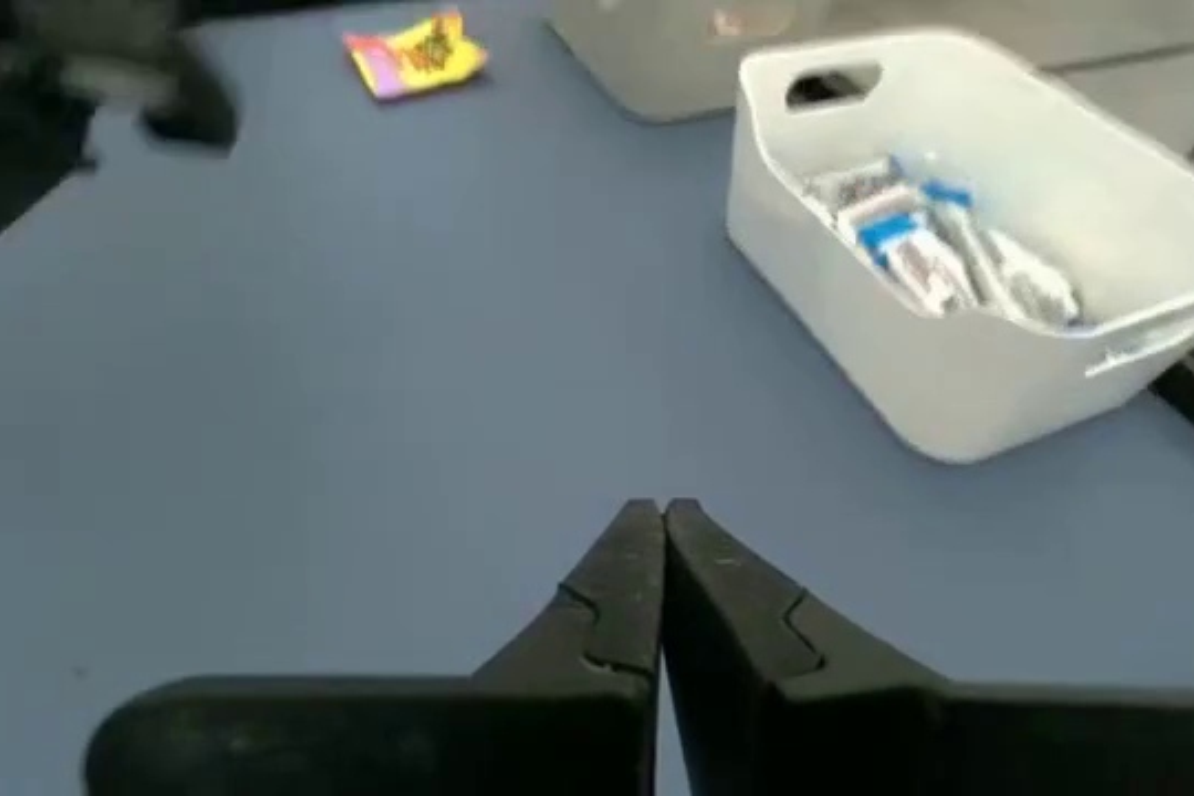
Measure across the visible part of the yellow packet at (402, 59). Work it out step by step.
Real size: about 7.5 cm
Opposite edges: (359, 70), (472, 42)
Size in the image = sqrt((472 - 359)^2 + (70 - 42)^2) = 116 px
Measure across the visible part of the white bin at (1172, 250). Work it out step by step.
Real size: about 15.4 cm
Opposite edges: (816, 336), (1089, 104)
Size in the image = sqrt((1089 - 816)^2 + (336 - 104)^2) = 358 px
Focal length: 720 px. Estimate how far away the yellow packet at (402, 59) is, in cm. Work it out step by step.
Depth = focal length * real size / size in the image = 720 * 7.5 / 116 = 46.6 cm
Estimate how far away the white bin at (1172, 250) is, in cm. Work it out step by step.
Depth = focal length * real size / size in the image = 720 * 15.4 / 358 = 31.0 cm
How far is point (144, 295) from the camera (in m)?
0.32
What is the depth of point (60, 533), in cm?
24.0
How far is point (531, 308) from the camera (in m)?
0.33
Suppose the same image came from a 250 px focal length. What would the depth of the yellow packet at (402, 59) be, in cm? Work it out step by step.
Depth = focal length * real size / size in the image = 250 * 7.5 / 116 = 16.2 cm
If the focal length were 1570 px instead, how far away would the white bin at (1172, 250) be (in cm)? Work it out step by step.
Depth = focal length * real size / size in the image = 1570 * 15.4 / 358 = 67.5 cm
